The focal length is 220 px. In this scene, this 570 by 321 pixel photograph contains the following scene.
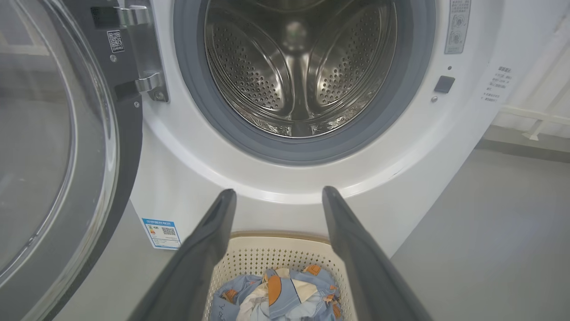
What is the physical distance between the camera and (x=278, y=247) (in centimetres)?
46.4

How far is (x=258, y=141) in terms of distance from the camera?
0.360 m

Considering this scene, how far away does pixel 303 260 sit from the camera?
0.477m

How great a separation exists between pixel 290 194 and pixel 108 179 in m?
0.276

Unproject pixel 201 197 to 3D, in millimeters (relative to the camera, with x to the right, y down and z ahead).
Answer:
(-149, 79, 400)

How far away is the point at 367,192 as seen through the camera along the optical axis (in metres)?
0.393

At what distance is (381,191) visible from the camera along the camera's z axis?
0.392m

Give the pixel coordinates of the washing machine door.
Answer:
(57, 147)

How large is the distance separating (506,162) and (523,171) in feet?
0.242

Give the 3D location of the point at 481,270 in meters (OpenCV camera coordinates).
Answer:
(0.535, 0.314, 0.566)

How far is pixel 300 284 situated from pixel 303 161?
0.229m

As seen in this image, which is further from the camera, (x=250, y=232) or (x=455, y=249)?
(x=455, y=249)

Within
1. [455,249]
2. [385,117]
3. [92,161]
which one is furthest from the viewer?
[455,249]

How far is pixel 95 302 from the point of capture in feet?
1.374

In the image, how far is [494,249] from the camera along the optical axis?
62.3cm

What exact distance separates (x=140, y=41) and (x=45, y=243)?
225mm

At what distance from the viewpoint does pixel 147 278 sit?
46.5cm

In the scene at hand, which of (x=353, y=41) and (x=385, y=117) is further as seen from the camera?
(x=353, y=41)
